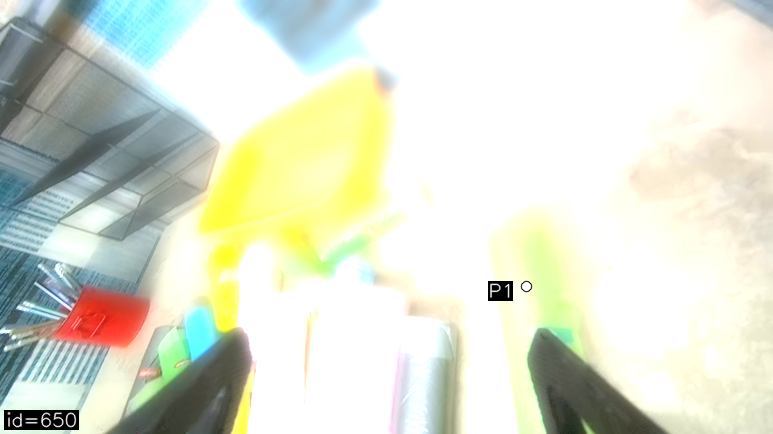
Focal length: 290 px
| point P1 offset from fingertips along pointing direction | 9.3 centimeters |
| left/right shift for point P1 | Right: 9.7 centimeters |
